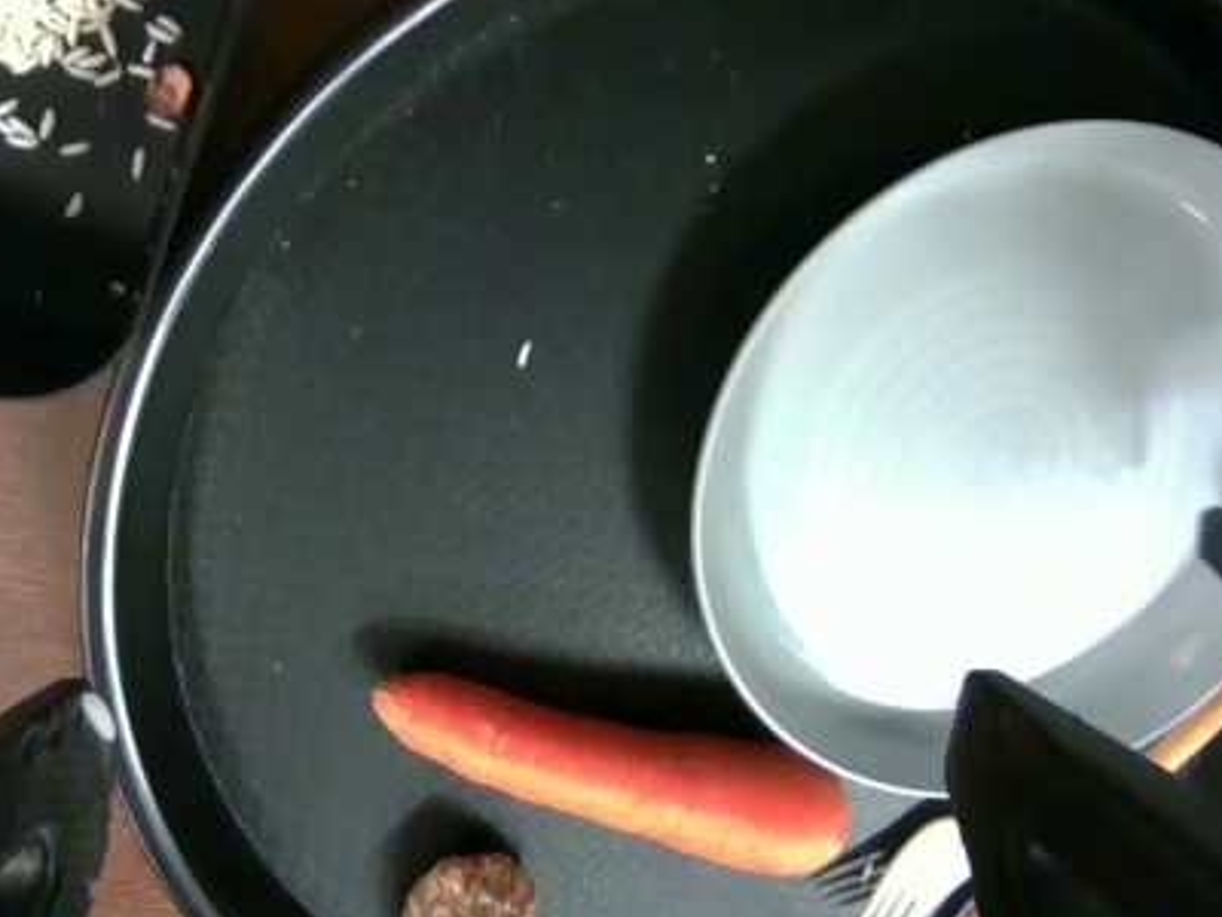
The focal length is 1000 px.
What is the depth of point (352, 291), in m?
0.23
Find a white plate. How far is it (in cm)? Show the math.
Location: (1046, 365)
Edge pixels: (841, 768), (1206, 146)
Size in the image = √((1206 - 841)² + (768 - 146)²) = 721 px
Physical size ≈ 19.0 cm
Distance from the camera = focal length · physical size / size in the image = 1000 · 19.0 / 721 = 26.4 cm
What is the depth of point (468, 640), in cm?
26.5
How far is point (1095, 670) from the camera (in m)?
0.30
